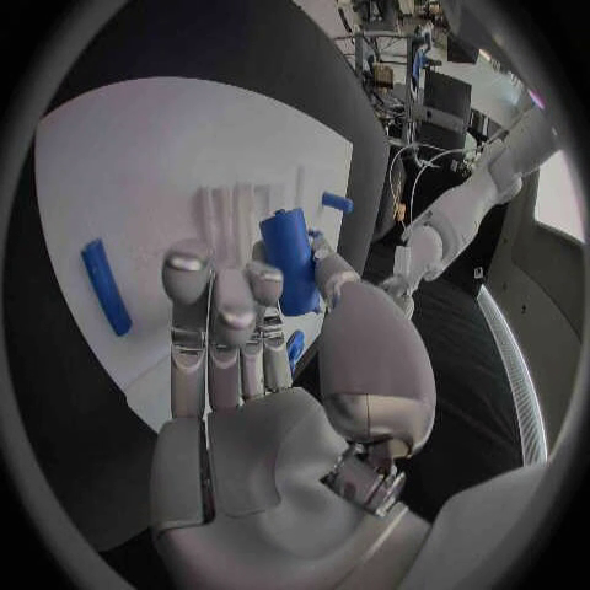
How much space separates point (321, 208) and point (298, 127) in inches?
4.28

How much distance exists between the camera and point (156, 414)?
0.416ft

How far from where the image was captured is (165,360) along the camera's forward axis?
125 mm

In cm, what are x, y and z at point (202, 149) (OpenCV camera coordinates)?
(-6.3, -8.3, 9.2)

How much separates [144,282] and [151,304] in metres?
0.016

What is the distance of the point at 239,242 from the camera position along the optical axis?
0.151 meters

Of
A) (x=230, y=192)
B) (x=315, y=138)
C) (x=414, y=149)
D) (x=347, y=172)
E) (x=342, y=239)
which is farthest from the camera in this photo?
(x=414, y=149)

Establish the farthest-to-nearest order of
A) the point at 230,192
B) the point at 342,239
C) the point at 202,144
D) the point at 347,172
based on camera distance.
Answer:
the point at 342,239 → the point at 347,172 → the point at 230,192 → the point at 202,144

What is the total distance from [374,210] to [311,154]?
48.3 centimetres

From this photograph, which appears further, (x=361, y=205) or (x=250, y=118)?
(x=361, y=205)

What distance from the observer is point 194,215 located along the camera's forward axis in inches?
4.26

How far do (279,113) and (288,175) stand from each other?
55 mm

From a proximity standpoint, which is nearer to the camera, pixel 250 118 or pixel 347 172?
pixel 250 118

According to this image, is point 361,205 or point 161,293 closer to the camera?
point 161,293

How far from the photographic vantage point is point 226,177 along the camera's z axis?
11.6 centimetres

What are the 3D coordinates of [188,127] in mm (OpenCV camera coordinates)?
(-68, -90, 78)

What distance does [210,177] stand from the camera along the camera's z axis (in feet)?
0.348

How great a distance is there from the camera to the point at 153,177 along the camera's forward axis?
0.074 m

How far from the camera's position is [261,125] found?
118 mm

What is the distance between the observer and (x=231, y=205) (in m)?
0.130

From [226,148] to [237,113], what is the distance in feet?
0.085

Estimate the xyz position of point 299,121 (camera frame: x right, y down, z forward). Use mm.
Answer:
(10, -154, 147)
